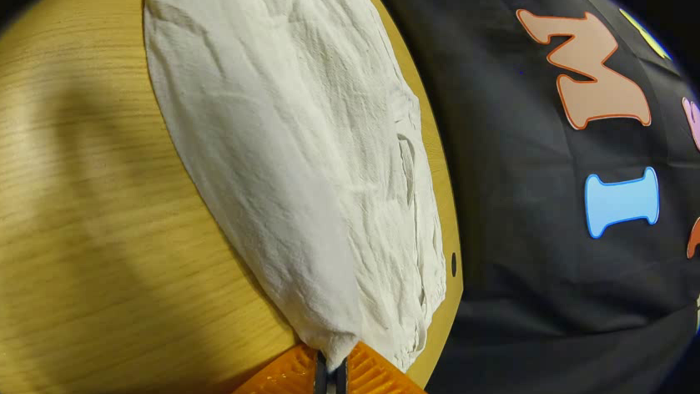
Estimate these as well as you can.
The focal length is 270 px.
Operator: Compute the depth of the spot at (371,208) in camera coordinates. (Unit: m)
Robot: 0.177 meters.
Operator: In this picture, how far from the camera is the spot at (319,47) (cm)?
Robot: 15.8 centimeters.
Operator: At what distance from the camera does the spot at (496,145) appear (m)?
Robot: 0.576 meters.
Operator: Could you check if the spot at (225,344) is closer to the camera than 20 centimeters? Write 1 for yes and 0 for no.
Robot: 1
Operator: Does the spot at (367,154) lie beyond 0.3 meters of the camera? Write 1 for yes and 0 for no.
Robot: 0
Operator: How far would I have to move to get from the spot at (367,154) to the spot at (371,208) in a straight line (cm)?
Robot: 4.2 centimeters.
